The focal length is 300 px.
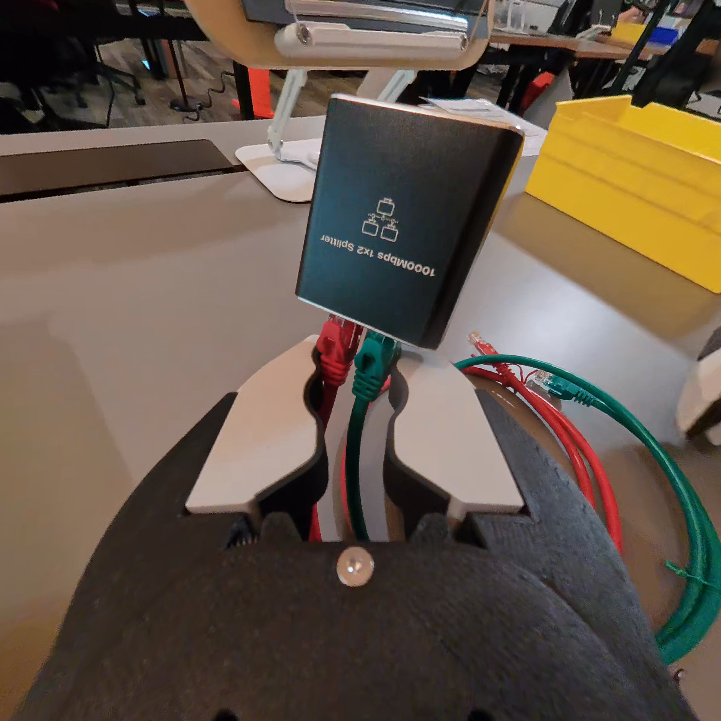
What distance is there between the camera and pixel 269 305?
0.830ft

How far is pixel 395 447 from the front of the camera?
0.075 meters

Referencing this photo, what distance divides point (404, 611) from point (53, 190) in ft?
1.575

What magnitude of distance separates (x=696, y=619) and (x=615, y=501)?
0.056m

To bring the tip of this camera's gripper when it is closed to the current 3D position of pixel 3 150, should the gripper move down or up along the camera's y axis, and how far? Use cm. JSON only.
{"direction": "up", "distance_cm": 23.6}

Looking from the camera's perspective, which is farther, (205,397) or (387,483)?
(205,397)

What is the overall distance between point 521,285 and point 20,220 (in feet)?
1.589

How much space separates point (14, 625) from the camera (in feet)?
0.410

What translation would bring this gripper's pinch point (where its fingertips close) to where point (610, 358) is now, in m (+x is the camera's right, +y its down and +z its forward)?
(0.217, 0.008, 0.117)

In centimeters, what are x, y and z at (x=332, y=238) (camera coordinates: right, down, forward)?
(-0.9, -3.7, 9.2)

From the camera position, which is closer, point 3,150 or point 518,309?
point 518,309

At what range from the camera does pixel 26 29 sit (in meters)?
1.025

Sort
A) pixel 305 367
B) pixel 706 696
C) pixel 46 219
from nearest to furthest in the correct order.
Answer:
1. pixel 305 367
2. pixel 706 696
3. pixel 46 219

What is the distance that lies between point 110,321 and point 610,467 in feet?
1.196

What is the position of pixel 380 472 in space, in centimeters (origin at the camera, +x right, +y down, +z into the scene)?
(1.2, 6.7, 18.1)

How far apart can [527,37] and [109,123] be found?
2.834 m

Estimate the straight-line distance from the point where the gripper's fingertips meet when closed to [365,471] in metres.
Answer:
0.083

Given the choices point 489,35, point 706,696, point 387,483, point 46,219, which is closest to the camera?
point 387,483

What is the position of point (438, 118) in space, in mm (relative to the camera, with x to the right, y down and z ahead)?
(19, -59, 74)

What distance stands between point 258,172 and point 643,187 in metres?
0.455

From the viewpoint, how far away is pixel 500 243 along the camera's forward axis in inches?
14.11

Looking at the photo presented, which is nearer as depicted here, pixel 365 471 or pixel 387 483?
pixel 387 483

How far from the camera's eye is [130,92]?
100.31 inches

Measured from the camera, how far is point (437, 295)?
0.281ft

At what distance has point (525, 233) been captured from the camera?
37.9 centimetres

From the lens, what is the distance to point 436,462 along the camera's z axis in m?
0.072

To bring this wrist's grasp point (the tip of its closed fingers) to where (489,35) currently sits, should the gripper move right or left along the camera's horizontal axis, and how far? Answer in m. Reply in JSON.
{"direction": "right", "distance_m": 0.150}
